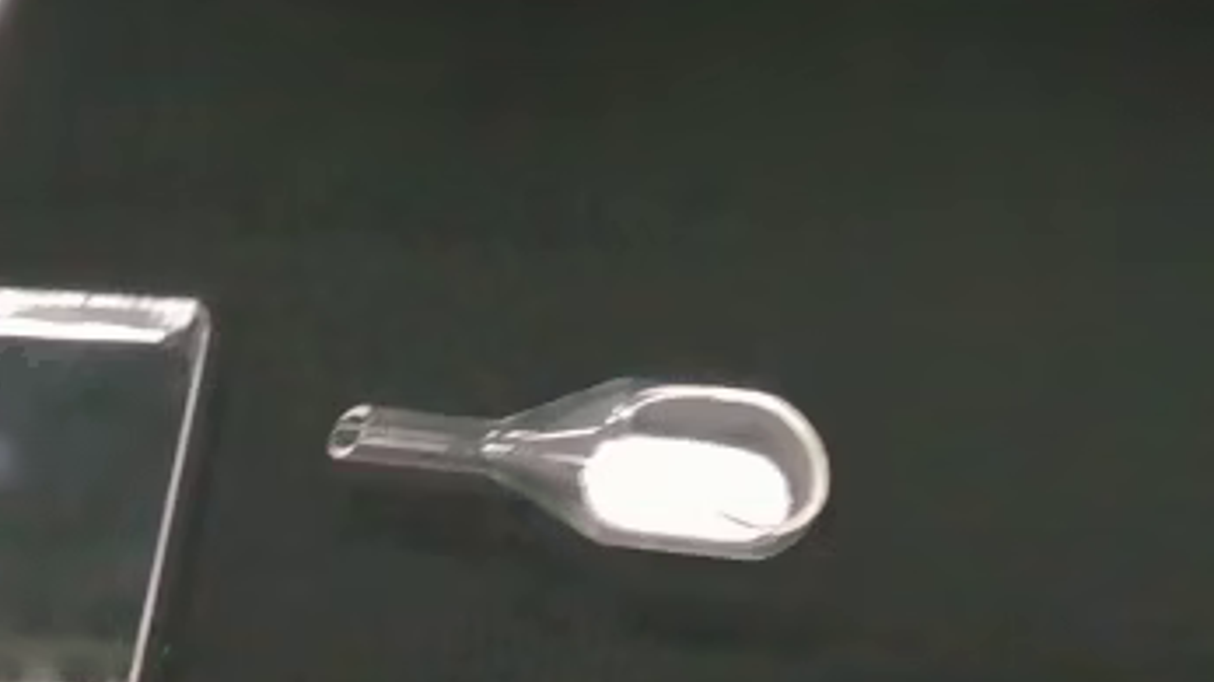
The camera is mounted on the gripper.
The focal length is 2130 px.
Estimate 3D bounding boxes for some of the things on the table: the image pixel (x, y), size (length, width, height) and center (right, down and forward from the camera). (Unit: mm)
1. clear glass scoop: [631, 463]; [106, 32, 21]; [-7, 27, 464] mm

